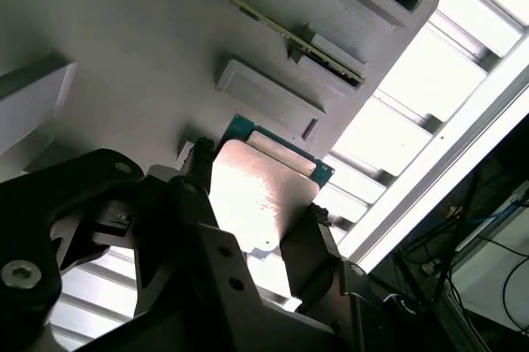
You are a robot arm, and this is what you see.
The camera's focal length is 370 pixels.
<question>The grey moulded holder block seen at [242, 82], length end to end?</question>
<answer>6 cm</answer>
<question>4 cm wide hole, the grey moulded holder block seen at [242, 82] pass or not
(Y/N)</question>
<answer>Y</answer>
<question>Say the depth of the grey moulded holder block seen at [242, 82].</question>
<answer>18 cm</answer>
